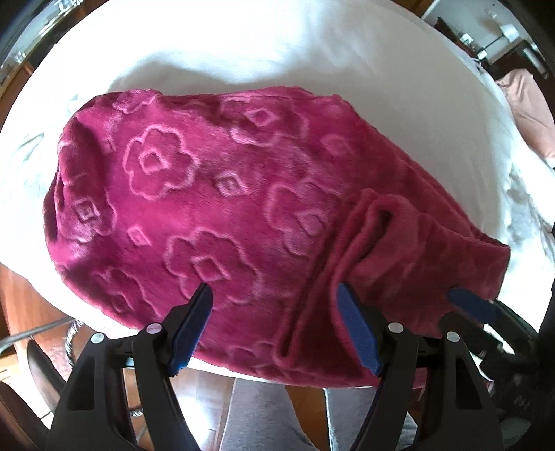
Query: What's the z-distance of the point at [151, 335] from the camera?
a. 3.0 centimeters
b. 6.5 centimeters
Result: b. 6.5 centimeters
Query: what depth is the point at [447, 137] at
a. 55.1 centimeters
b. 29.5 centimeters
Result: b. 29.5 centimeters
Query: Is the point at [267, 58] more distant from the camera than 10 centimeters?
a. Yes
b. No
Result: a. Yes
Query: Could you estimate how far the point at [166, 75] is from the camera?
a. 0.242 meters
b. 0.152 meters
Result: a. 0.242 meters
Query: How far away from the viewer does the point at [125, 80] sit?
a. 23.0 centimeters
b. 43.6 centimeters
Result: a. 23.0 centimeters
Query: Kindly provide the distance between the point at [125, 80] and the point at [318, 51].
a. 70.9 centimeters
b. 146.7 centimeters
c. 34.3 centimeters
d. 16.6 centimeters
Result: c. 34.3 centimeters
